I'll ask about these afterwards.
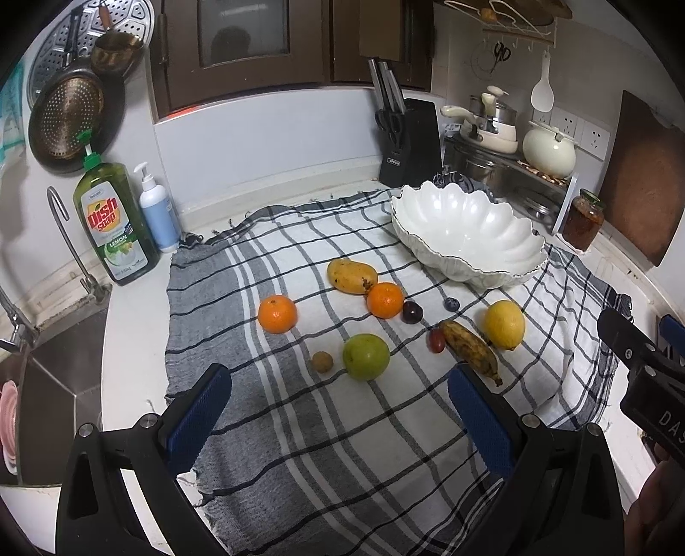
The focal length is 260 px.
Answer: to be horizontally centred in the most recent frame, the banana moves left.
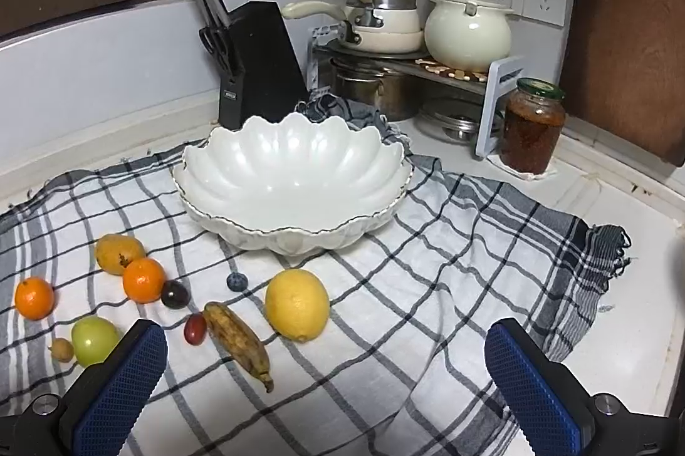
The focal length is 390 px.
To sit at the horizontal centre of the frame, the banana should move right.
